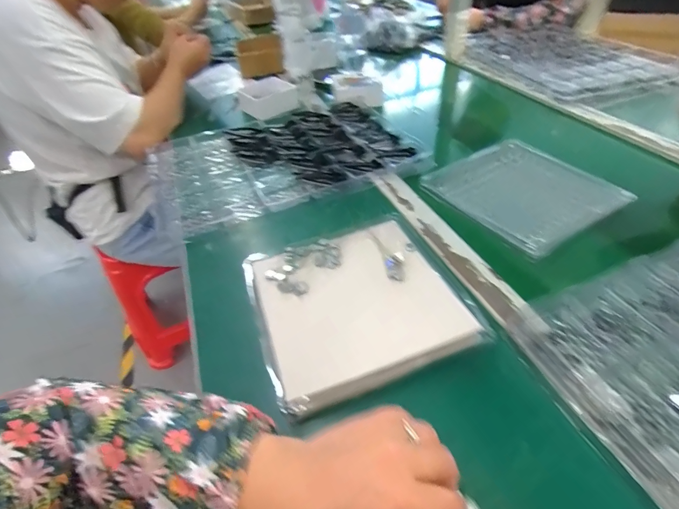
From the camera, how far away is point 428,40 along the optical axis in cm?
123.8

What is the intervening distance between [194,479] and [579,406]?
302 mm

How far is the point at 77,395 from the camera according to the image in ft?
0.869

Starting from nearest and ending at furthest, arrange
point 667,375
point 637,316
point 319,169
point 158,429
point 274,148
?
point 158,429
point 667,375
point 637,316
point 319,169
point 274,148

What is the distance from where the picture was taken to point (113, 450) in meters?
0.247

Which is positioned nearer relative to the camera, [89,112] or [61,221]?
[89,112]

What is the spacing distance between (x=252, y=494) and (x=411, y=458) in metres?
0.098

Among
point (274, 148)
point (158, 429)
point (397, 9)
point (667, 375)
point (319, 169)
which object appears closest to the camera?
point (158, 429)

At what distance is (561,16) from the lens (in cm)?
112.0

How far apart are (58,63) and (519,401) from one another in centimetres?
91.9

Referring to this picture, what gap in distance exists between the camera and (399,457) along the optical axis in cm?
22.4

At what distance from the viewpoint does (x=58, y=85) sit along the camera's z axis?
69.7cm

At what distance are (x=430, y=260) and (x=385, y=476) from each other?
0.864 feet

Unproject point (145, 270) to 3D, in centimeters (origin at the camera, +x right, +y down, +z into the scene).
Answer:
(-56.4, 4.6, 107.9)

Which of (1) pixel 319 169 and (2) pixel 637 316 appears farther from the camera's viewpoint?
(1) pixel 319 169

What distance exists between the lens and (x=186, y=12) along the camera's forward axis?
6.051 feet

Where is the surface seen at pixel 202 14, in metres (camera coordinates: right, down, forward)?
(-0.746, -1.307, 2.013)

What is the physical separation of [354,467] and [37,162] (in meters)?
0.956

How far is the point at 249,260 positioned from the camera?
45.4 cm

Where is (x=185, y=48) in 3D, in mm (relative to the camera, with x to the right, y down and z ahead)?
(-385, -517, 926)

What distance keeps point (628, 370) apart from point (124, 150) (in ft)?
3.158

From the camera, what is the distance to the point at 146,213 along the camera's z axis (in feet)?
3.061
